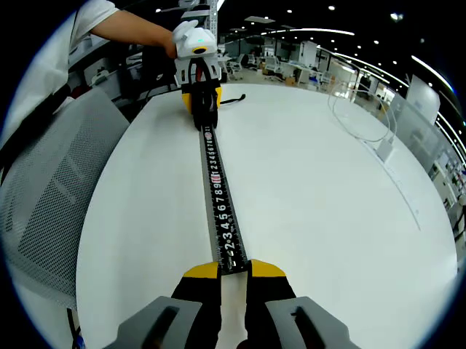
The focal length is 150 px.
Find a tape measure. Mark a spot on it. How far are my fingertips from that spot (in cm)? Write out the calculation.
Where the fingertips would meet: at (239, 255), depth ≈ 12.5 cm
Tape measure: at (226, 235), depth ≈ 13.3 cm
Ahead = object depth − fingertip depth = 13.3 − 12.5 = 0.8 cm
Right of the fingertips ≈ -1.2 cm
Down from the fingertips ≈ -1.6 cm
Distance = √(ahead² + right² + down²) = √(0.8² + (-1.2)² + (-1.6)²) = 2.2 cm
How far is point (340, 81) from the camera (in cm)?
340.4
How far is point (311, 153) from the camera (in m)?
0.232
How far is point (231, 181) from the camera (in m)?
0.190
